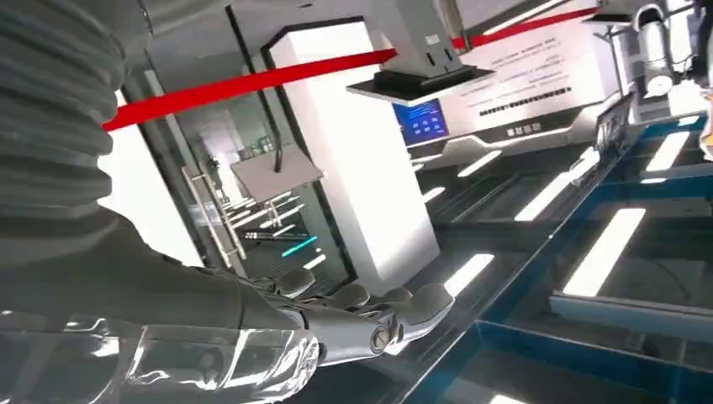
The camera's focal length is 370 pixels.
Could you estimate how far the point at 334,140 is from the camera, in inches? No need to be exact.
I'd say 128 inches.
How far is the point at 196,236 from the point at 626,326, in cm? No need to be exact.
Just about 302 centimeters.
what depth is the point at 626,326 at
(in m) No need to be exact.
I'd estimate 2.08 meters.
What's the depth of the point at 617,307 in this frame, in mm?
Somewhere near 2076 millimeters.
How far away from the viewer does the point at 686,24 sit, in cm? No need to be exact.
Its depth is about 141 centimeters.
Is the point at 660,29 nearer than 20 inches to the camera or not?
No.
